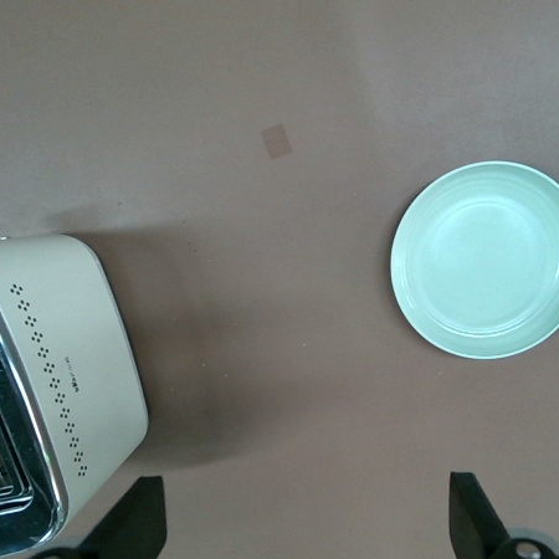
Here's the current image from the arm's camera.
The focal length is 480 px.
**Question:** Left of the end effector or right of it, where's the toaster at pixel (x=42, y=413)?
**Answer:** Left

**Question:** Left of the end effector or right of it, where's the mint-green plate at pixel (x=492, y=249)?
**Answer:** Right

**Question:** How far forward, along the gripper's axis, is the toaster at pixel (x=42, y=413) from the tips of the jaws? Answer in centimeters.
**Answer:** 20.0 cm

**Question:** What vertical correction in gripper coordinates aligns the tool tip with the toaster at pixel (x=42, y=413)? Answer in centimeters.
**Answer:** Down: 4.0 cm

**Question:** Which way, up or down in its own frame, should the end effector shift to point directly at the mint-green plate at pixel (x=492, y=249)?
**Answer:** Up

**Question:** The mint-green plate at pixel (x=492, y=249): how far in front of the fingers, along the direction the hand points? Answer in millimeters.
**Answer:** 341 mm

